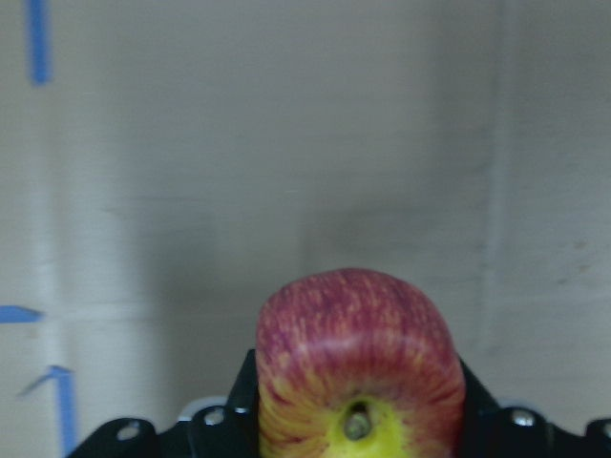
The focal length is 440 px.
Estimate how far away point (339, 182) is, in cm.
22.0
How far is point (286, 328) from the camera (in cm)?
11.8
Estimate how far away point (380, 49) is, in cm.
21.1
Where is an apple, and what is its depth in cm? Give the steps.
Position in the image: (359, 372)
Edges: (256, 363), (459, 363)
Size in the image = 459 − 256 = 203 px
True size ≈ 5.5 cm
Depth = focal length × true size / size in the image = 440 × 5.5 / 203 = 11.9 cm
